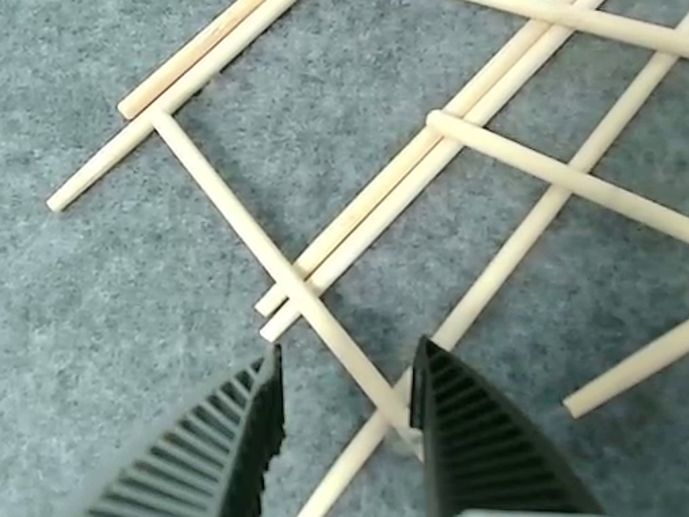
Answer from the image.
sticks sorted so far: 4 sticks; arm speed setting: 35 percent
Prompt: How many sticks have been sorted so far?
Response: 4 sticks

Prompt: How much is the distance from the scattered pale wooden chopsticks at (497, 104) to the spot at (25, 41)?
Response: 0.148 m.

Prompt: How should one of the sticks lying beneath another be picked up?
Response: Lift the stick on top first.

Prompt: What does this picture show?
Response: Several pale wooden sticks lie scattered and crossing each other on a grey, felt-like surface, with two dark ridged gripper fingers at the bottom.

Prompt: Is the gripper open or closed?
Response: The gripper is open, with a gap between its fingers.

